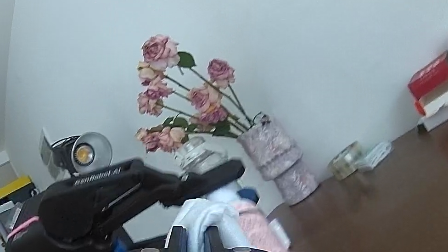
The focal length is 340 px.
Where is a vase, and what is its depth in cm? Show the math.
Pixel: (268, 146)
Edges: (261, 175), (298, 146)
Size in pixels = √((298 − 261)² + (175 − 146)²) = 47 px
True size ≈ 12.1 cm
Depth = focal length × true size / size in pixels = 340 × 12.1 / 47 = 87.5 cm
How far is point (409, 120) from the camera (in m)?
0.66
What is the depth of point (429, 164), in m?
0.42
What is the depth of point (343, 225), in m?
0.49
